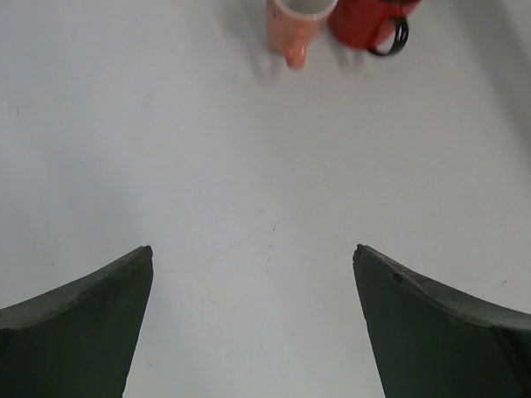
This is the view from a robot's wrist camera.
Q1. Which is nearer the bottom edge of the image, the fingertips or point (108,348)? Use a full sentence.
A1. Point (108,348) is nearer the bottom of the image than the fingertips.

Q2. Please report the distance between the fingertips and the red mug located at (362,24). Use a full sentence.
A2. The distance from the fingertips to the red mug located at (362,24) is 33.1 cm.

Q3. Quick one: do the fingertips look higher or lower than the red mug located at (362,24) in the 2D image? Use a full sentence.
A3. In the 2D image, the fingertips appear lower than the red mug located at (362,24).

